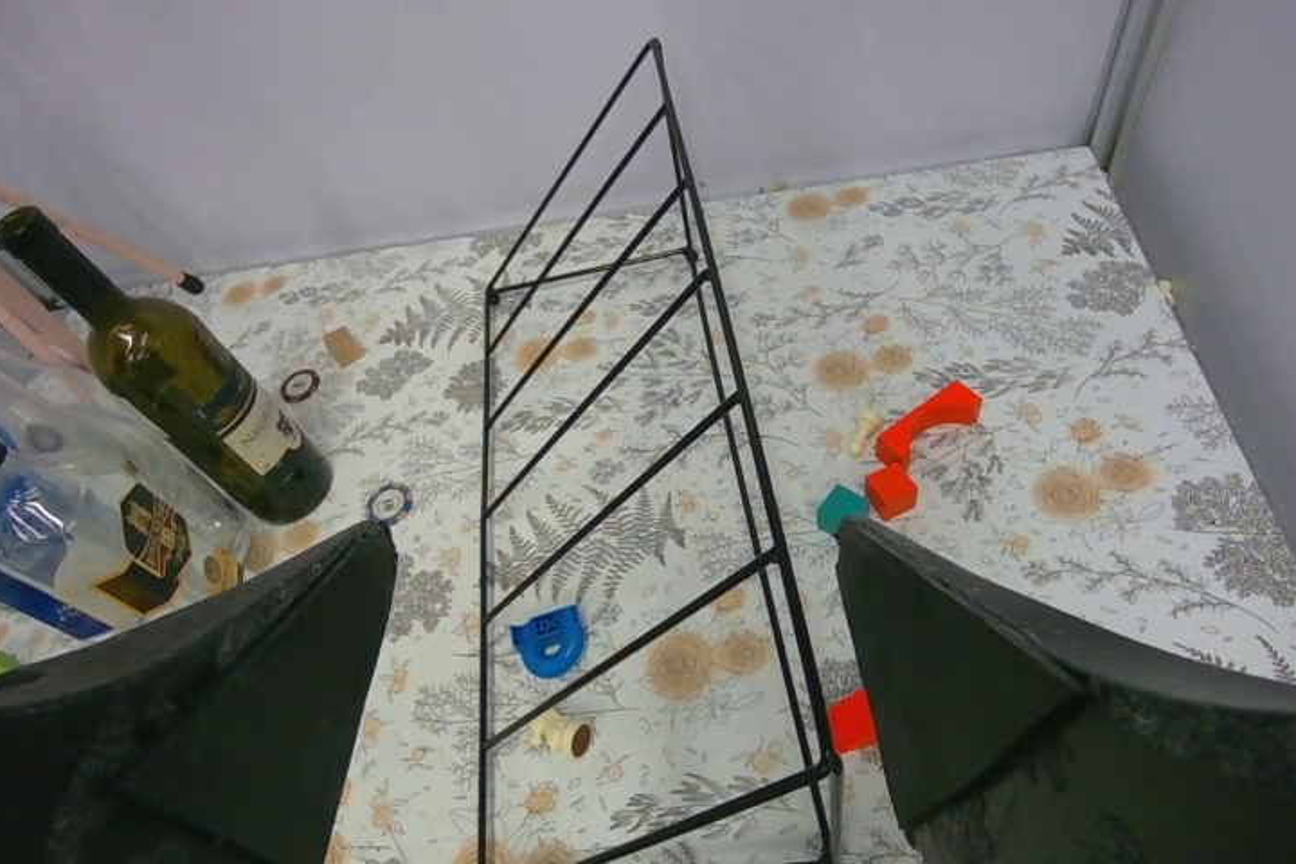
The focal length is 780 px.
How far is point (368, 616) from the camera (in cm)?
13.4
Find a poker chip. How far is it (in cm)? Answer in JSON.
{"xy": [389, 503], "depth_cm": 63.4}
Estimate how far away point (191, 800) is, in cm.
8.1
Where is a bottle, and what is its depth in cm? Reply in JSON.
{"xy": [162, 364], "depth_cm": 50.3}
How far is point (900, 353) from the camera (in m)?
0.609
